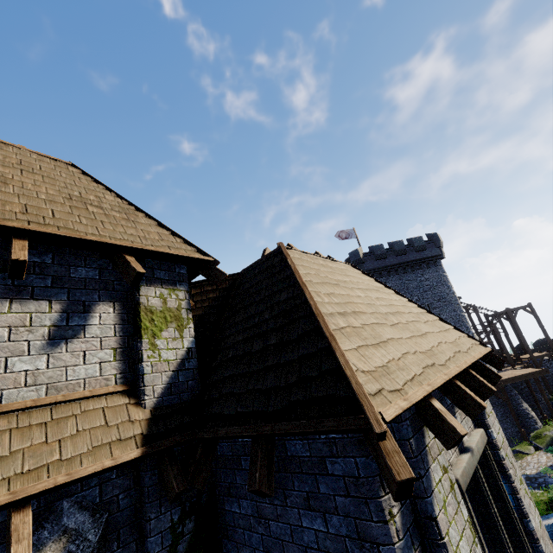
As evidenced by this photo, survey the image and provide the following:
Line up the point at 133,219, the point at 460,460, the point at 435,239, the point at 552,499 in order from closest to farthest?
the point at 460,460, the point at 133,219, the point at 552,499, the point at 435,239

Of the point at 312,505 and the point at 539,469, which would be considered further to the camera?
the point at 539,469

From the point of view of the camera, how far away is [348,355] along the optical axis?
3139mm

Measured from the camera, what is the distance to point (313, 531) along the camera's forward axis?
3.21m

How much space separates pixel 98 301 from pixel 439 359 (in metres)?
5.60

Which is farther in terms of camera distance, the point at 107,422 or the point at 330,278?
the point at 330,278

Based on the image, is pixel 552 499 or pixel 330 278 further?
pixel 552 499

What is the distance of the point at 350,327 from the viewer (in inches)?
156

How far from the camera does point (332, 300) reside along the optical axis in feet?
14.8

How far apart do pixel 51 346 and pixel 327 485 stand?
397cm

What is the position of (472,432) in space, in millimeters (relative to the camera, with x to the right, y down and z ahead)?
(3807, 3034, 5379)

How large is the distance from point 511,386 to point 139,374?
134 ft

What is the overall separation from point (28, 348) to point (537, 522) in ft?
30.4

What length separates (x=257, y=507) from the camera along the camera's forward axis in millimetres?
3840

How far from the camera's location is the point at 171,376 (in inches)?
178

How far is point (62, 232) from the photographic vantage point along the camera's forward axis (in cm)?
391

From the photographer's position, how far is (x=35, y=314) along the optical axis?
379 centimetres

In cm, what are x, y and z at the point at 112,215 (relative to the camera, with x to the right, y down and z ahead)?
(-314, -117, 530)

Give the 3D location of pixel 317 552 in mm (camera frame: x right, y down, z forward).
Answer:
(467, 3144, 3148)

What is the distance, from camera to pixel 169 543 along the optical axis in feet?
12.1

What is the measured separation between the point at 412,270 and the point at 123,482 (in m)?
34.8

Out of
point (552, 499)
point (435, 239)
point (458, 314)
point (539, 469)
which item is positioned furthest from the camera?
point (435, 239)

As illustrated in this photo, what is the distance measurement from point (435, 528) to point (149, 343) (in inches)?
171
